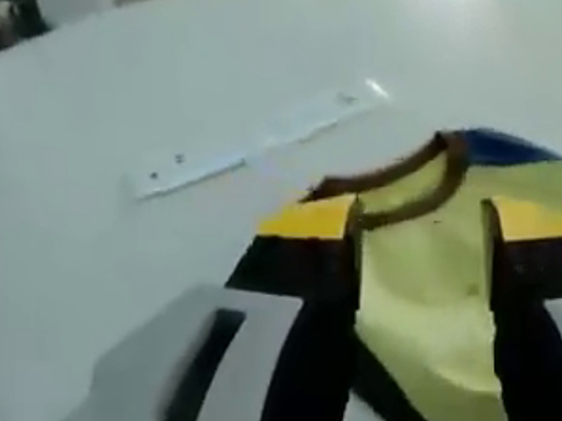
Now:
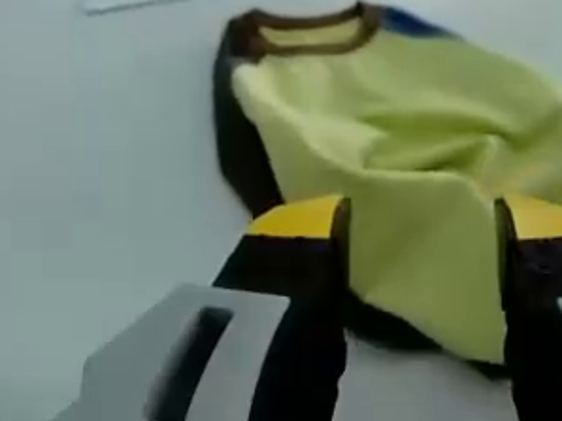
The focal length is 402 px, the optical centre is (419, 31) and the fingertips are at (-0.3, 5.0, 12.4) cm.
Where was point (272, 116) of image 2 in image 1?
[382, 321]
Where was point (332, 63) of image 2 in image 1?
[430, 226]
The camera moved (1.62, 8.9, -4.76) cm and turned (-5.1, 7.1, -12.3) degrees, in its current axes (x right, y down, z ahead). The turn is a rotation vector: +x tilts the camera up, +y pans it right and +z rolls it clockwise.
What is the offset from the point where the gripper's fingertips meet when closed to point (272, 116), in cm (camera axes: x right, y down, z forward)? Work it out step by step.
In image 1: (382, 321)
Lens distortion: too large to triangulate
Depth ≈ 21.6 cm
Right of the camera ≈ -8.4 cm
Down from the camera ≈ 4.9 cm
Offset = (right, down, depth) - fingertips = (-8.4, 4.9, 21.6) - (-0.3, 5.0, 12.4) = (-8.1, -0.1, 9.2) cm
Between the fingers? no
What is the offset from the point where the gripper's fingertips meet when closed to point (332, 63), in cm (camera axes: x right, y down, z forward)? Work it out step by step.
In image 1: (430, 226)
Lens distortion: too large to triangulate
Depth ≈ 33.2 cm
Right of the camera = (x - centre x) * depth / focal length = (332 - 419) * 33.2 / 402 = -7.2 cm
Down from the camera = (y - centre y) * depth / focal length = (63 - 31) * 33.2 / 402 = 2.6 cm
Offset = (right, down, depth) - fingertips = (-7.2, 2.6, 33.2) - (-0.3, 5.0, 12.4) = (-6.9, -2.4, 20.8) cm
Between the fingers? no
